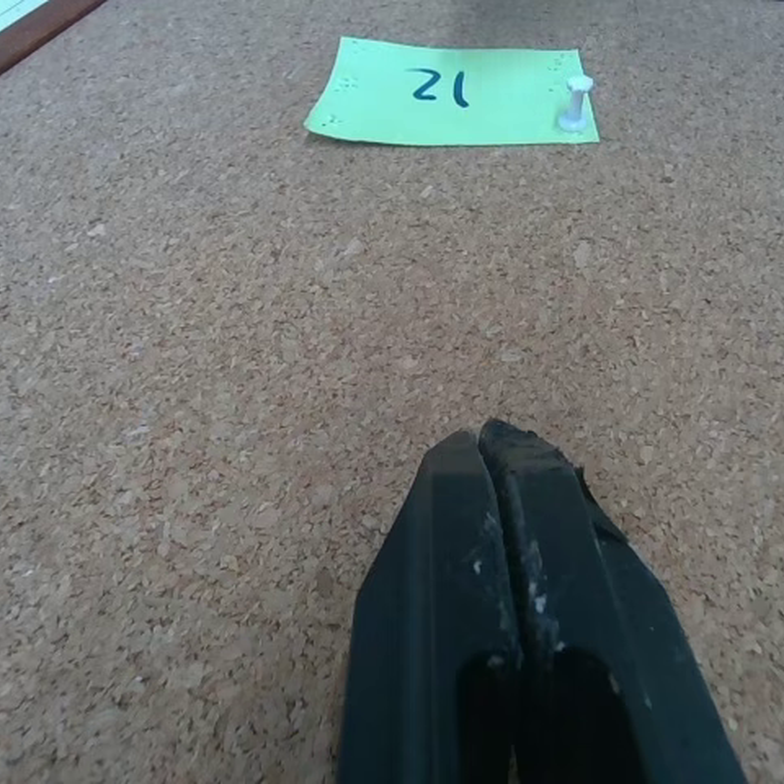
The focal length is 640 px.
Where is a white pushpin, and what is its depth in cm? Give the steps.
Location: (572, 121)
Edges: (571, 132), (580, 75)
Size in pixels = √((580 - 571)² + (132 - 75)²) = 58 px
True size ≈ 1.4 cm
Distance = focal length × true size / size in pixels = 640 × 1.4 / 58 = 15.4 cm
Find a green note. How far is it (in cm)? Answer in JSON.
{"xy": [391, 93], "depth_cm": 17.9}
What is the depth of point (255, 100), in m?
0.180
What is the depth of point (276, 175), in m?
0.157
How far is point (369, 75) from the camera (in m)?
0.186
